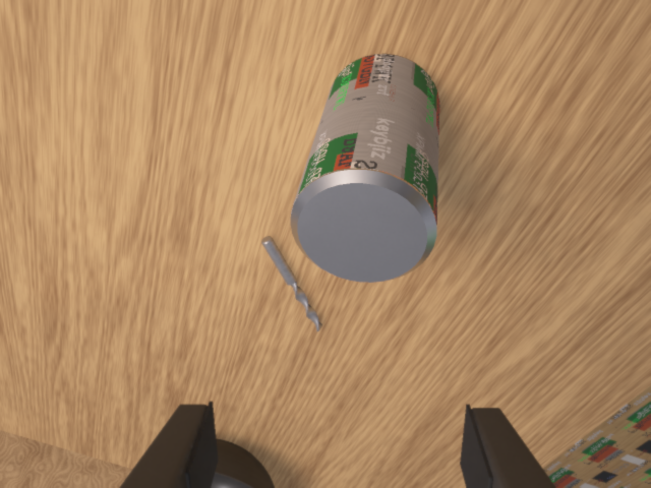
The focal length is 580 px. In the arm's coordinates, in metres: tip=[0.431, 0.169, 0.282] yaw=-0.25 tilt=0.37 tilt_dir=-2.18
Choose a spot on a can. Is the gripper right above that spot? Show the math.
Can: pixel (372, 173)
Spot straight below the gripper: (402, 21)
Offset right in the image: about -0.004 m
Offset up in the image: about -0.017 m
Image right, in the arm's axes = (cos(yaw), sin(yaw)) = (cos(-0.25), sin(-0.25)) = (0.969, -0.247)
Image up, in the arm's axes = (-sin(yaw), cos(yaw)) = (0.247, 0.969)
Move = offset right * image right + offset up * image up = -0.004 * (0.969, -0.247) + (-0.017) * (0.247, 0.969) = (-0.008, -0.015) m
New position = tip + move = (0.431, 0.169) + (-0.008, -0.015) = (0.423, 0.154) m
Length of the move = sqrt((-0.008)^2 + (-0.015)^2) = 0.017 m
Lined up (within 0.02 m)? 0.017 < 0.02, so yes
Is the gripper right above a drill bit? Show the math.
Drill bit: pixel (290, 279)
Spot straight below the gripper: (402, 21)
Offset right in the image: about -0.071 m
Offset up in the image: about -0.199 m
Image right, in the arm's axes = (cos(yaw), sin(yaw)) = (cos(-0.25), sin(-0.25)) = (0.969, -0.247)
Image up, in the arm's axes = (-sin(yaw), cos(yaw)) = (0.247, 0.969)
Move = offset right * image right + offset up * image up = -0.071 * (0.969, -0.247) + (-0.199) * (0.247, 0.969) = (-0.118, -0.175) m
New position = tip + move = (0.431, 0.169) + (-0.118, -0.175) = (0.313, -0.006) m
Length of the move = sqrt((-0.118)^2 + (-0.175)^2) = 0.211 m
Lined up (within 0.02 m)? 0.211 >= 0.02, so no
